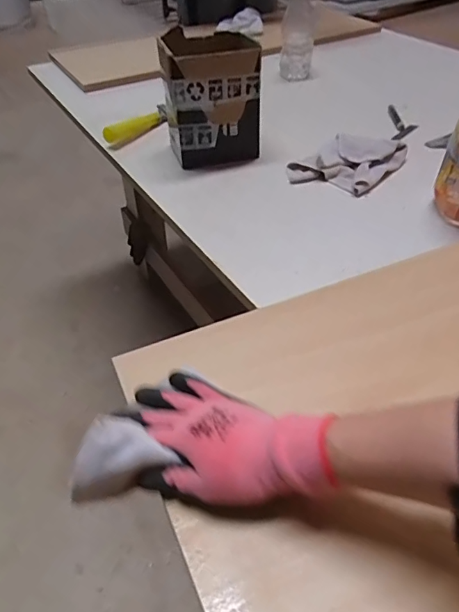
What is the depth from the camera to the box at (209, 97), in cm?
82.1
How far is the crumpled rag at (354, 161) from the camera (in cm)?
79.8
